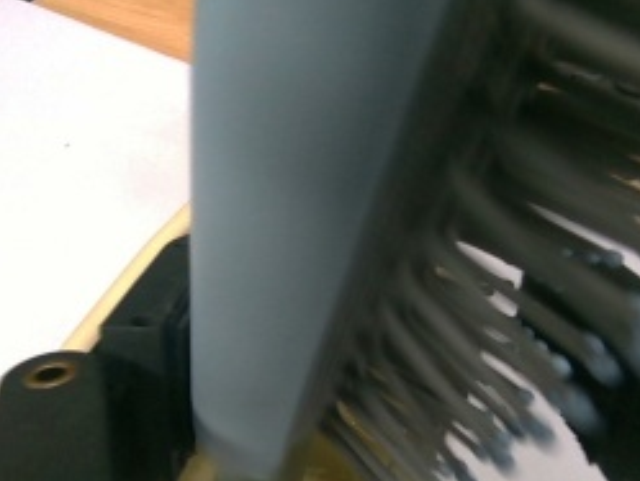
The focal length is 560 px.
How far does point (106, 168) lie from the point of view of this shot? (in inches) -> Approximately 12.0 inches.
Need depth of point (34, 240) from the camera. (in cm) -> Approximately 28.3 centimetres.
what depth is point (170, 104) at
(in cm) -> Approximately 32.6 centimetres.
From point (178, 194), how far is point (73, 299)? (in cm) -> Approximately 7.2 centimetres.
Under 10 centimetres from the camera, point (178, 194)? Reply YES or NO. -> NO.
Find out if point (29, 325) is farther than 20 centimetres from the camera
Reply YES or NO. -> YES.
